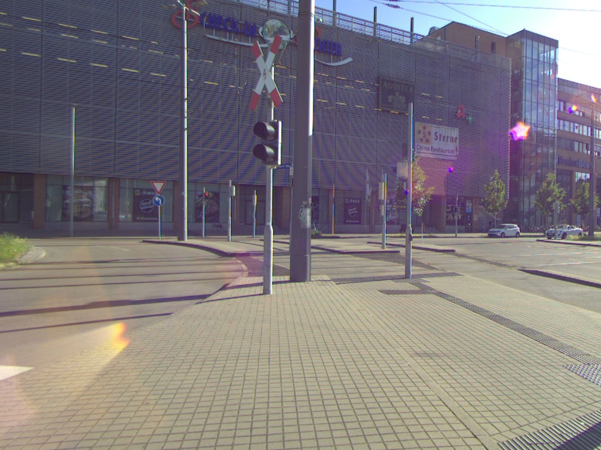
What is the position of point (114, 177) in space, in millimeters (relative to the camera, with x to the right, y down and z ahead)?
(-16147, -4065, 42301)

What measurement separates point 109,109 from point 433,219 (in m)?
38.4

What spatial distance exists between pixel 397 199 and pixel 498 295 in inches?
1400

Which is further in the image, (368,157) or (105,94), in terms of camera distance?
(368,157)

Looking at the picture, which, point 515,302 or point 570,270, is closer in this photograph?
point 515,302

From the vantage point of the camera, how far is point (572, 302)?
7.91m

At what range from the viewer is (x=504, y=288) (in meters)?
9.54

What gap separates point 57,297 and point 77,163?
35.6 m

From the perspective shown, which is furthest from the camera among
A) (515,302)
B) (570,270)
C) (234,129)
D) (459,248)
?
(234,129)

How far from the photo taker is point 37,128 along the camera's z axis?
39722mm

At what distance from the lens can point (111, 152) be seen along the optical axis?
1640 inches

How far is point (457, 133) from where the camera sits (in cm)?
5705

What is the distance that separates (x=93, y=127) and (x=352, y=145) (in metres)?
25.2

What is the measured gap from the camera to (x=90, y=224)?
137 feet

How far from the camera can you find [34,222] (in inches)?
1585

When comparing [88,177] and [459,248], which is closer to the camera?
[459,248]

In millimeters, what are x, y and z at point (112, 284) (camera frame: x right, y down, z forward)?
(-3910, 1190, 10232)

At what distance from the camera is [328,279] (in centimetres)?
1030

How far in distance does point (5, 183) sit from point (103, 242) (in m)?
24.6

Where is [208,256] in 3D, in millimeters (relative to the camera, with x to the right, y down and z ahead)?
(-3225, 1073, 16895)

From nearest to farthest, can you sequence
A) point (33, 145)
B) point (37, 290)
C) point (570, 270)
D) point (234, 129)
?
point (37, 290) < point (570, 270) < point (33, 145) < point (234, 129)

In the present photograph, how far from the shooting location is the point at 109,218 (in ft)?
139

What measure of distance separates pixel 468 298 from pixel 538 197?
2085 inches
